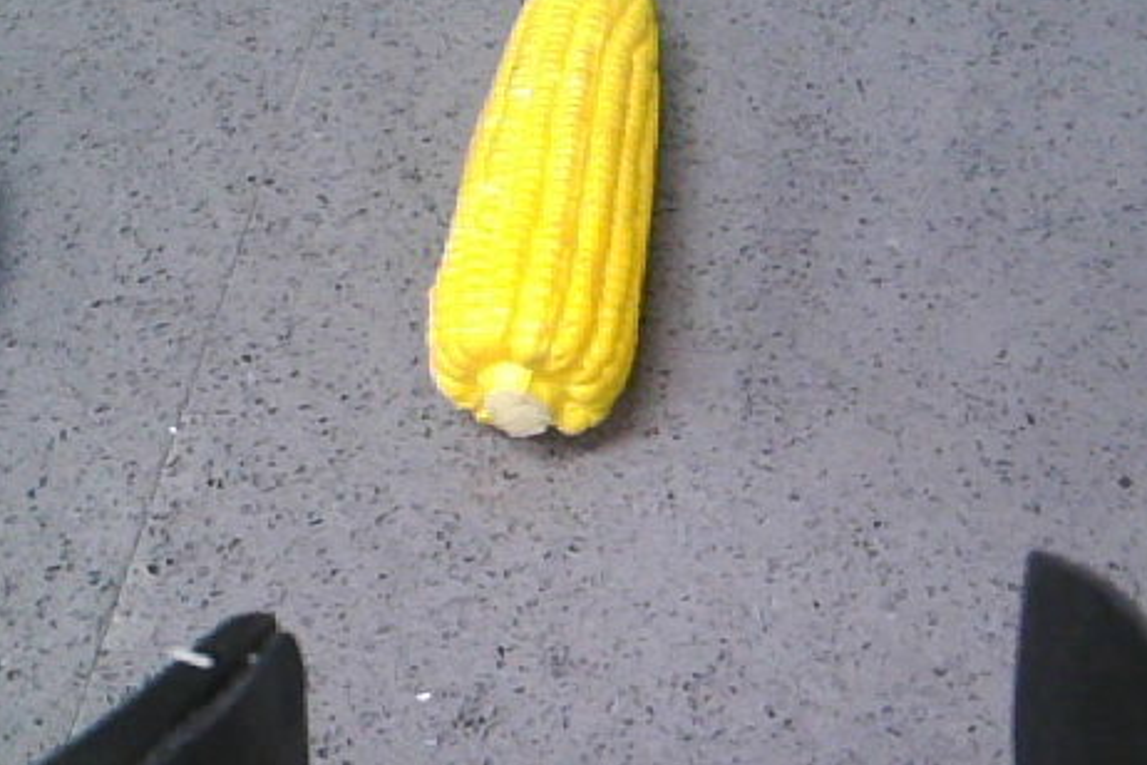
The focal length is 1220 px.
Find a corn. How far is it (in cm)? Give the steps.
Position in the image: (544, 252)
Opposite edges: (464, 170), (652, 192)
Apparent size = sqrt((652 - 464)^2 + (192 - 170)^2) = 189 px
True size ≈ 4.8 cm
Depth = focal length * true size / apparent size = 1220 * 4.8 / 189 = 31.0 cm
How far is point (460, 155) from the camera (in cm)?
36.4
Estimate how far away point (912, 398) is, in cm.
31.8
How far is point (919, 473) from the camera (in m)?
0.305
